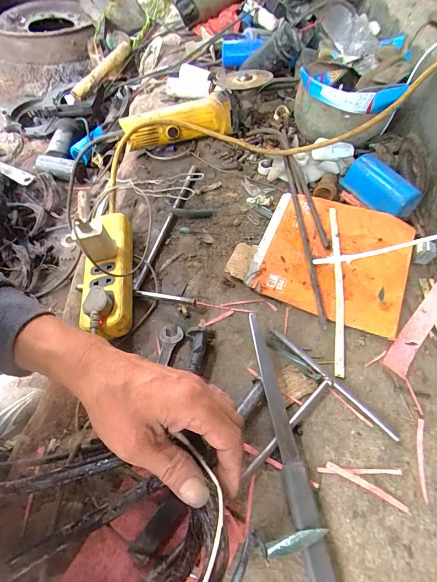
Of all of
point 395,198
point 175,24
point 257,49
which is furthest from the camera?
point 175,24

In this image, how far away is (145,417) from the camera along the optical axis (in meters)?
0.234

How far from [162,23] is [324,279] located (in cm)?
104.2

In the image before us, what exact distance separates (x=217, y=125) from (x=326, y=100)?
19.3cm

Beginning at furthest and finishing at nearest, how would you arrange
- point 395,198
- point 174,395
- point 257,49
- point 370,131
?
point 257,49 → point 370,131 → point 395,198 → point 174,395

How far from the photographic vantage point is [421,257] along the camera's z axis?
47.3 centimetres

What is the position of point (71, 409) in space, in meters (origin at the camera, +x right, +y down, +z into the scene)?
(-0.169, 0.137, 0.382)

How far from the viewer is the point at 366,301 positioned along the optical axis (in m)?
0.441

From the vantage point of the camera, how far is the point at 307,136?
0.627 metres

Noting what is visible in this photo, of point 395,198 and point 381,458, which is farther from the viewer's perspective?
point 395,198

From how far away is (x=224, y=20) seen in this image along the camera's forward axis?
0.921 metres

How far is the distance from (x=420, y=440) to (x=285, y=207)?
1.196 feet

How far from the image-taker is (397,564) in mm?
299

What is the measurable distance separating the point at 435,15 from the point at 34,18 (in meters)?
1.279

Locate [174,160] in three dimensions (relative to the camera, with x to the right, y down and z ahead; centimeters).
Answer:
(-8.5, -24.9, 63.3)

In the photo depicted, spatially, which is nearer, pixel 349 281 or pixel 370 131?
pixel 349 281

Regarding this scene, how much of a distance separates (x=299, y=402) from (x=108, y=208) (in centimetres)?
40.1

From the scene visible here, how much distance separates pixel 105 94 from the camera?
96.3cm

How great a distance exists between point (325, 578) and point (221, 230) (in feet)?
1.398

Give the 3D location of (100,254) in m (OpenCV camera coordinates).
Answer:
(-0.154, -0.048, 0.433)

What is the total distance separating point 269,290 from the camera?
1.467 feet

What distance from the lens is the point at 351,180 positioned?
0.548 metres

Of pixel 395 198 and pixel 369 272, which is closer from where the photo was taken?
pixel 369 272
